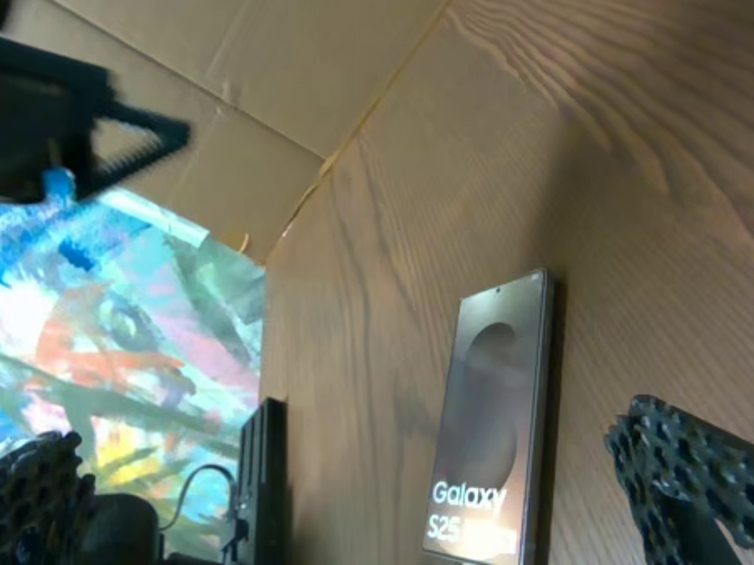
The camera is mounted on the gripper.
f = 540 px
> The distance from the gripper fingertips to the phone at 483,488 is what? Answer in a sentence.
I'd put it at 8.8 inches.
